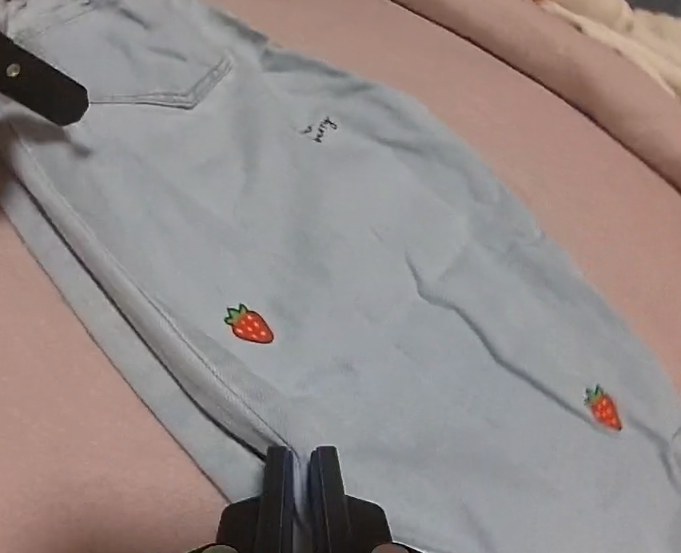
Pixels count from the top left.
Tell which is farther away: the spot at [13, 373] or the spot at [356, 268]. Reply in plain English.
Farther: the spot at [356, 268]
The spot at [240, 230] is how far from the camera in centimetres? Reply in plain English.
Approximately 20.4 cm.
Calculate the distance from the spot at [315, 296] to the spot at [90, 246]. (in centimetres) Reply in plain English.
8.7 cm or so.
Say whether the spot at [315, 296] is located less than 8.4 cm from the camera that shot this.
No
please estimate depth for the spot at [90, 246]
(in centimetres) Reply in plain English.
Estimated at 16.3 cm.
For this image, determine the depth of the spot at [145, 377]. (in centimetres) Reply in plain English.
The camera is 14.6 cm from the spot at [145, 377].
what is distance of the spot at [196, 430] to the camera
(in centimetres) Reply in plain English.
The camera is 14.0 cm from the spot at [196, 430].
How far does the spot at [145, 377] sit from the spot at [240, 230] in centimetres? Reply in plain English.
About 7.9 cm.
